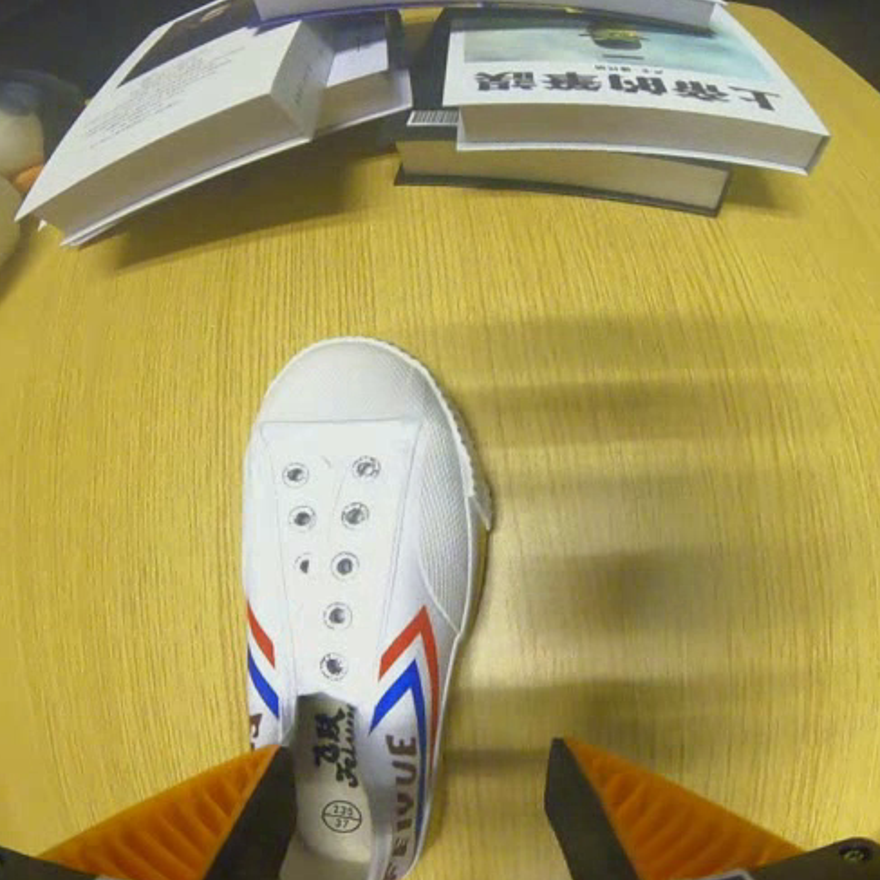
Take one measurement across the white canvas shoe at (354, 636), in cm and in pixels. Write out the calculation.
Actual size ≈ 6.9 cm
Endpoints: (248, 636), (459, 636)
Size in pixels = 459 - 248 = 211 px
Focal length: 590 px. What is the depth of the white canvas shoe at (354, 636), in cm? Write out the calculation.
Depth = focal length · actual size / size in pixels = 590 · 6.9 / 211 = 19.3 cm
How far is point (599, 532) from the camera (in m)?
0.217
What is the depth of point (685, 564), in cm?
20.8
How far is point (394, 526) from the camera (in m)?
0.182
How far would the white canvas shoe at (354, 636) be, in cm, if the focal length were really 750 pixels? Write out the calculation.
Depth = focal length · actual size / size in pixels = 750 · 6.9 / 211 = 24.5 cm
